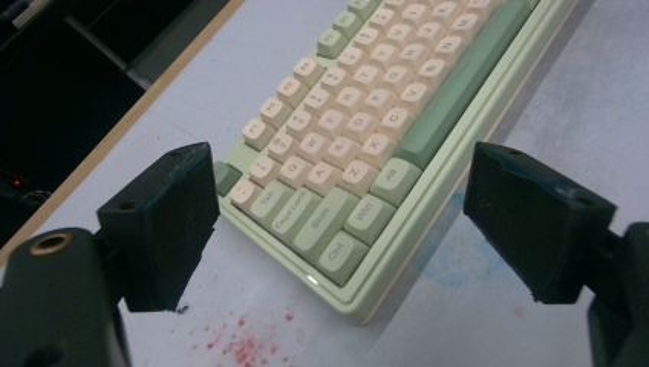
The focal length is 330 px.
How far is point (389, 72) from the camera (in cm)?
20.2
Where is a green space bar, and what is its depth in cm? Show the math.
Position in the image: (424, 138)
Edges: (451, 73), (477, 90)
Apparent size = sqrt((477 - 451)**2 + (90 - 73)**2) = 31 px
Physical size ~ 1.7 cm
Distance = focal length * physical size / apparent size = 330 * 1.7 / 31 = 18.1 cm
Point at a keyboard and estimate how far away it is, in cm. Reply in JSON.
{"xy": [339, 173], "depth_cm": 18.5}
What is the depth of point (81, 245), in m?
0.065
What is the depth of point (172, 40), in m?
1.537
